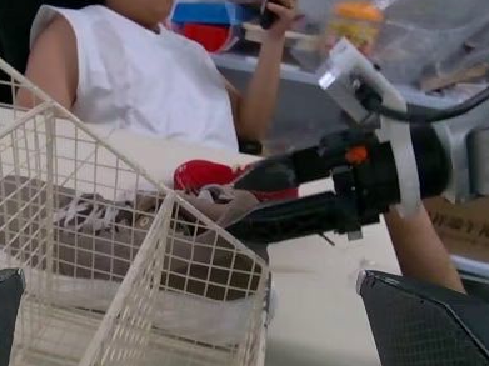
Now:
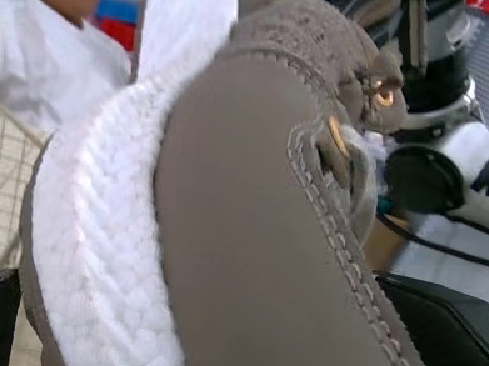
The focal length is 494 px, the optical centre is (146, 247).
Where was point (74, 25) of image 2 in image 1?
[151, 31]
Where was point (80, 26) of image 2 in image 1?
[157, 32]
